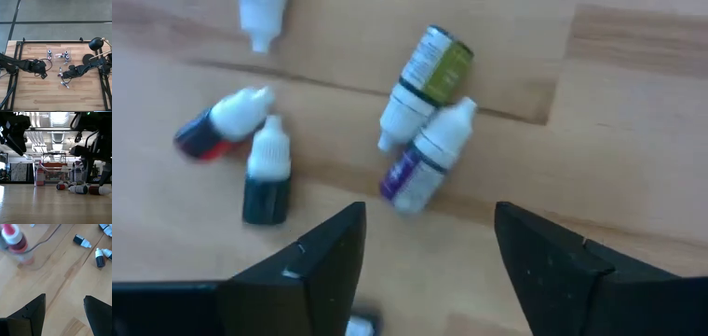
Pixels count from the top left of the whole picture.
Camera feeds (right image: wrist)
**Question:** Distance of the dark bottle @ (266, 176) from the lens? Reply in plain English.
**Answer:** The depth at the dark bottle @ (266, 176) is 130 mm.

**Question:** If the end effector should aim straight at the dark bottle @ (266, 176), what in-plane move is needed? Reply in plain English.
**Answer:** The horizontal and vertical correction to target the dark bottle @ (266, 176) is 72 mm left and 7 mm up.

